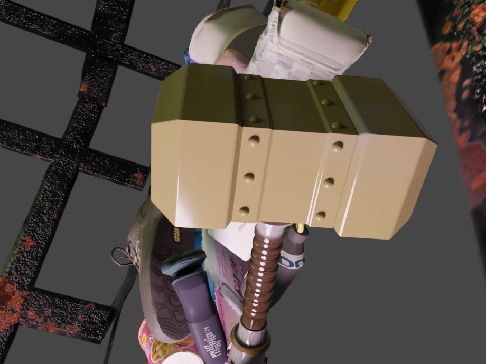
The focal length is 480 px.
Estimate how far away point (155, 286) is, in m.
0.652
